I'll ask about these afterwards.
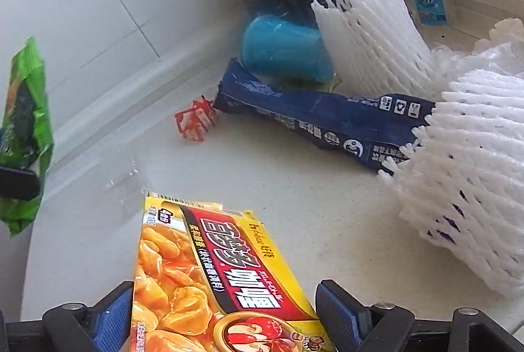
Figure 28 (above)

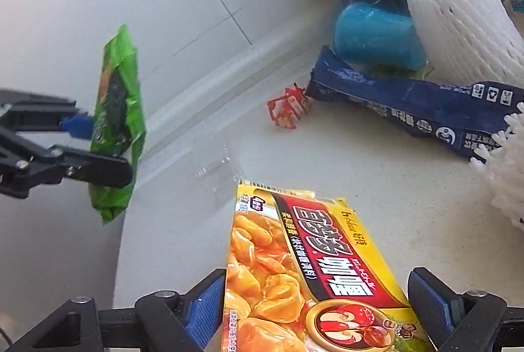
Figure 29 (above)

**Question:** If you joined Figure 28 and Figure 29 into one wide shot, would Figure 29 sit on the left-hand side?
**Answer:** yes

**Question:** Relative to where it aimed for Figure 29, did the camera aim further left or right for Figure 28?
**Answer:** right

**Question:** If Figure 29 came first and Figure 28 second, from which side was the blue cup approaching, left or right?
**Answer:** right

